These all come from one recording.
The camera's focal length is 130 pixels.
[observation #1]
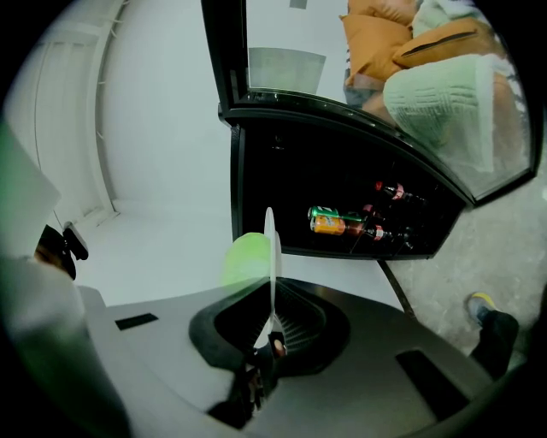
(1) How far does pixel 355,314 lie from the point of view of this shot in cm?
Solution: 4.9
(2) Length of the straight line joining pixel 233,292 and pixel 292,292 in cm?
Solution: 4.1
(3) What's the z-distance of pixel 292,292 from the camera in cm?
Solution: 8.3
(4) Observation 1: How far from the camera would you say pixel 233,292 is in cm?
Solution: 7.6
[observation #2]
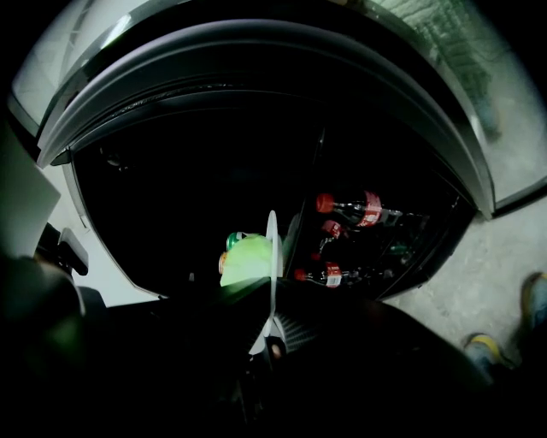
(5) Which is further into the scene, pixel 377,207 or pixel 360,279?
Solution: pixel 360,279
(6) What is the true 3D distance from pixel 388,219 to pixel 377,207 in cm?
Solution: 3.7
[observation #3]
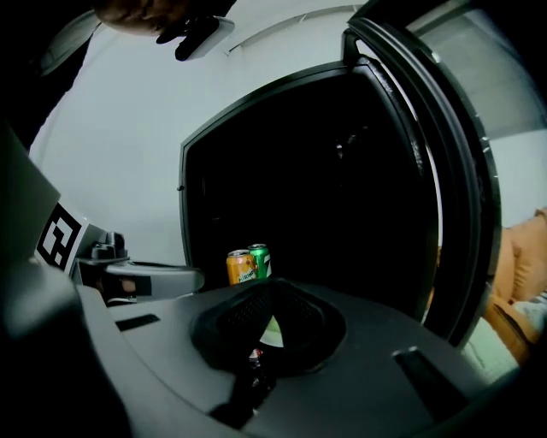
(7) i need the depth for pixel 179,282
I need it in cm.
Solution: 13.1
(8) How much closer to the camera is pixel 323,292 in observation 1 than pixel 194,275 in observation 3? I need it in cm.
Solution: 6.9
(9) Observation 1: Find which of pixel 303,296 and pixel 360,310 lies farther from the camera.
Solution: pixel 303,296
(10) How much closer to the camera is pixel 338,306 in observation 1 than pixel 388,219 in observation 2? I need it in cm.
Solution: 11.9
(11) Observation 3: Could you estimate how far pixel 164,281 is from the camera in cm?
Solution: 12.1
